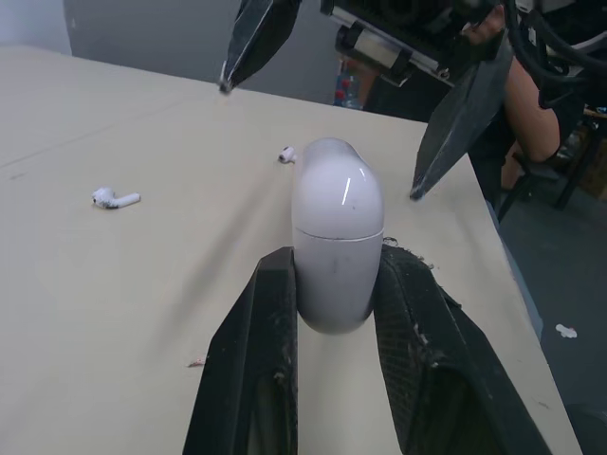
> Quick check: width of the earbud case at x=336, y=256?
19 mm
> From end to end, how long is the earbud case at x=336, y=256?
Options: 28 mm | 17 mm | 10 mm | 48 mm
48 mm
